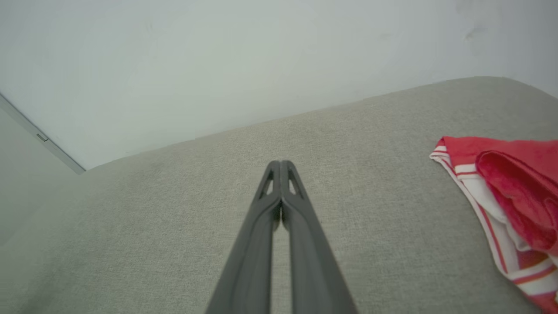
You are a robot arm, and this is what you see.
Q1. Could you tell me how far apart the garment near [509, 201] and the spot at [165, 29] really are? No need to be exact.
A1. 27 inches

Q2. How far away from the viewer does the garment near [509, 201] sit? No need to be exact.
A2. 7 inches

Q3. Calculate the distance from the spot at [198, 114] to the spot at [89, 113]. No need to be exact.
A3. 16 inches

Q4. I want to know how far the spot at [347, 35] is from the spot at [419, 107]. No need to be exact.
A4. 11 inches

